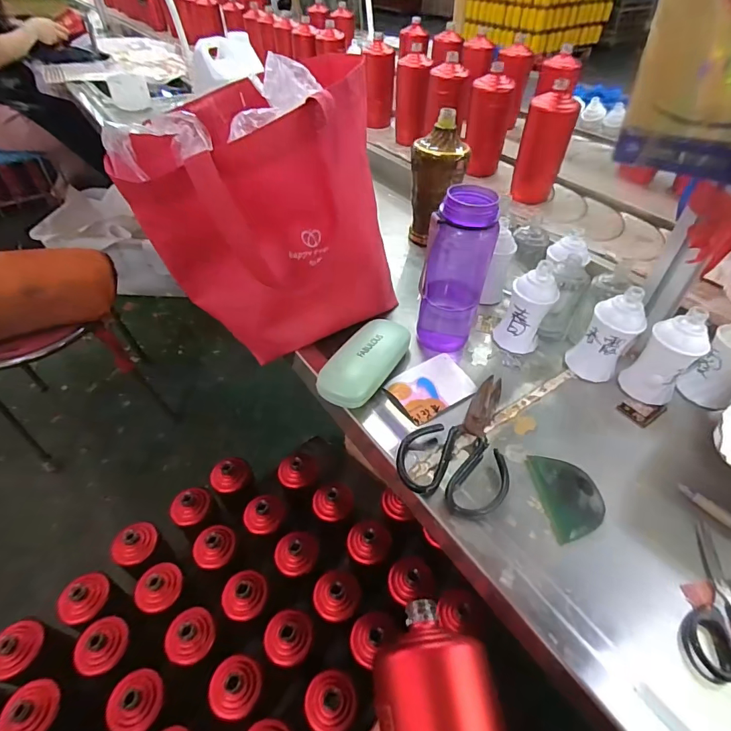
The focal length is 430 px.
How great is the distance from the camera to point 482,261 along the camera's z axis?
1.579ft

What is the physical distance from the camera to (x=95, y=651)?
65.1cm

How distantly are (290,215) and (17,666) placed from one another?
78.9cm

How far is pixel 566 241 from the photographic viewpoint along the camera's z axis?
1.912 ft

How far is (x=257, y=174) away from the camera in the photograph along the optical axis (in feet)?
1.252

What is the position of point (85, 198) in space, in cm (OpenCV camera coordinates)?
(-109.2, -65.0, 166.1)

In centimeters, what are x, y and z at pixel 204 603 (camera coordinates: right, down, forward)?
(-32.7, 48.1, 86.3)

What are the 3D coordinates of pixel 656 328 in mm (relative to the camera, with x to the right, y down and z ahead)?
(327, -42, 478)

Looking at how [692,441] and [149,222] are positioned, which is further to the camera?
[692,441]

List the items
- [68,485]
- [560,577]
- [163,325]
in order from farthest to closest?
1. [163,325]
2. [68,485]
3. [560,577]

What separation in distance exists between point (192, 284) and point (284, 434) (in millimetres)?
861

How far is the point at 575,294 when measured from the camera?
590 millimetres

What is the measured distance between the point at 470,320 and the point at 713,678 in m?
0.382

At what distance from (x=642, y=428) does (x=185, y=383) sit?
4.657ft

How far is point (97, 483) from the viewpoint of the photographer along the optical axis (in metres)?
1.135

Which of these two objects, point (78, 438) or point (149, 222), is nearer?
point (149, 222)

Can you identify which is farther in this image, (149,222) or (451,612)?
(451,612)

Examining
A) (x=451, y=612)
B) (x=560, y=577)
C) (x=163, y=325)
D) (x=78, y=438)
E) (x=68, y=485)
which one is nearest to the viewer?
(x=560, y=577)

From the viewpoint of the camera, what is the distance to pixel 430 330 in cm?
55.7

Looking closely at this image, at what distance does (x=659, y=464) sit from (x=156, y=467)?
1194 mm

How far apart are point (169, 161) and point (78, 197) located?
1614 millimetres

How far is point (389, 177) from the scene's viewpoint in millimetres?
986

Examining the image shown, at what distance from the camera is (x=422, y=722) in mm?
277
